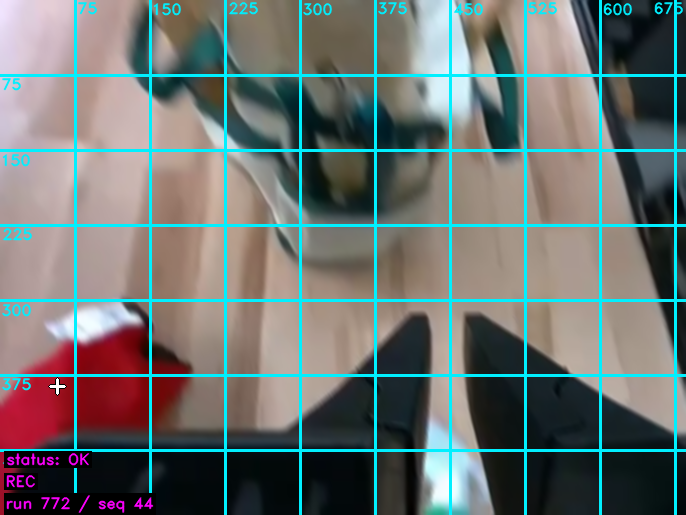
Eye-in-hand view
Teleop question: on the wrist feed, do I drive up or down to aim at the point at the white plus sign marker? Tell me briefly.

In the picture, down.

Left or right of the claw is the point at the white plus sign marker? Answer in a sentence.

The answer is left.

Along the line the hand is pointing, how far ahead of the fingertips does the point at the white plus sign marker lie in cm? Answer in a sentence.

It's 8.7 cm.

